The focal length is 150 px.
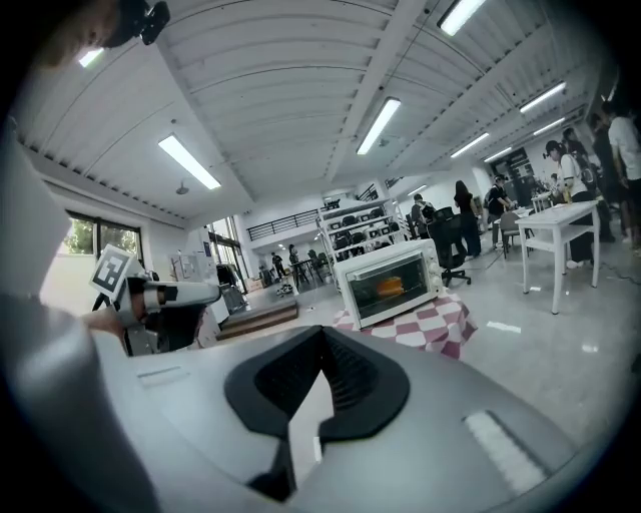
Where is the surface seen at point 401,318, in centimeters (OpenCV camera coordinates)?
(31.5, 28.1, 54.5)

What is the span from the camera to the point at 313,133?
2047 mm

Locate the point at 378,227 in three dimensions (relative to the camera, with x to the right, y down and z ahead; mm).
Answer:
(1268, -502, 3396)

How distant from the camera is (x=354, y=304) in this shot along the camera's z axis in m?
0.548

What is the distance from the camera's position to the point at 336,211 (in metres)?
3.199

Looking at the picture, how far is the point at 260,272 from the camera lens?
4726 mm

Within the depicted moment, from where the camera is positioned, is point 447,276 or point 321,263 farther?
point 321,263

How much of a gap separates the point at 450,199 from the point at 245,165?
5.574m

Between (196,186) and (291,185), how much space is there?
2091 millimetres

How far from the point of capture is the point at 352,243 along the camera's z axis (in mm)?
3277

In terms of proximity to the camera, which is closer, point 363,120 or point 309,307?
point 363,120

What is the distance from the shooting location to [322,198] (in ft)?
15.987

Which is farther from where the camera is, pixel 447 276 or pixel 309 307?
pixel 309 307

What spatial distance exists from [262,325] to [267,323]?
0.348 ft

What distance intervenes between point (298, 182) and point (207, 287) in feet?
12.394

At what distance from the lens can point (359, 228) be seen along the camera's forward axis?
3487mm

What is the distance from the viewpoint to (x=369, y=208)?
361.4cm

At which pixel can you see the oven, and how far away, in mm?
(390, 281), 596 mm
